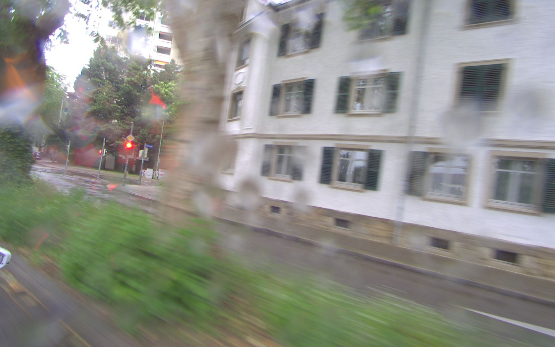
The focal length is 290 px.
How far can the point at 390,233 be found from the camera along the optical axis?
1056cm

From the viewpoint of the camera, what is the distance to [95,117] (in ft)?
136

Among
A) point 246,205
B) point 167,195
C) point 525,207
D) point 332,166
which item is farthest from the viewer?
point 167,195

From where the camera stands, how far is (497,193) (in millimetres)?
9530

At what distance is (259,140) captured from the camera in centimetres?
1466

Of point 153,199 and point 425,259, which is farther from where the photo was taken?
point 153,199

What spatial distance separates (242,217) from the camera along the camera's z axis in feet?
39.2

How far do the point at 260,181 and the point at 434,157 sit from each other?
778 cm

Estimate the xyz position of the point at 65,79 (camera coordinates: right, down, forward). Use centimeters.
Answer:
(-4795, -2193, 6403)

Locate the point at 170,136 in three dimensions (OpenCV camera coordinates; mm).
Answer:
(-16559, -6513, 43424)

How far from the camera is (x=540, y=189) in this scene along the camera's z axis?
8544mm

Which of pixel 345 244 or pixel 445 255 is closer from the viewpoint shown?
pixel 445 255

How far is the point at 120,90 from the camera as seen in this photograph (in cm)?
4512

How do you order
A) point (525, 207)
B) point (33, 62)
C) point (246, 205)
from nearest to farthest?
point (33, 62) → point (525, 207) → point (246, 205)

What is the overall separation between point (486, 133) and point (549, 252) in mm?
3769

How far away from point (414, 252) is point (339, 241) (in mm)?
2556

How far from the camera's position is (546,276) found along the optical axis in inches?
325

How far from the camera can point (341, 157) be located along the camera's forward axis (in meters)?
12.6

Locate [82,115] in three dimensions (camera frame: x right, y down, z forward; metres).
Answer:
(-28.57, -9.22, 41.50)

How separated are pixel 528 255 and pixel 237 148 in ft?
41.7

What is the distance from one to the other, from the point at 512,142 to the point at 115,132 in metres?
43.8

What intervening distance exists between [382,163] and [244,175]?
6.98 meters

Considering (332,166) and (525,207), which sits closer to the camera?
(525,207)
